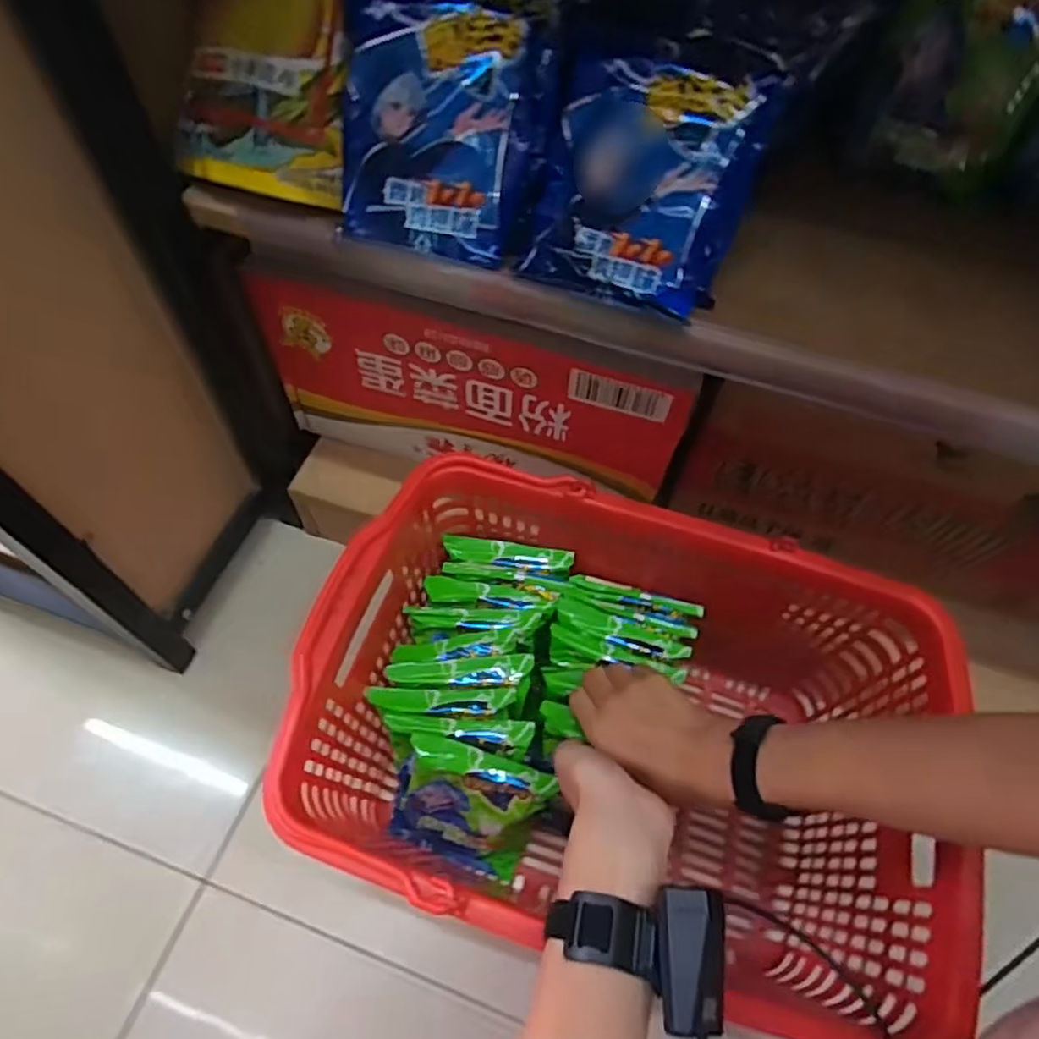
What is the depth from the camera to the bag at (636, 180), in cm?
42.9
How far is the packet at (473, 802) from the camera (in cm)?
59.3
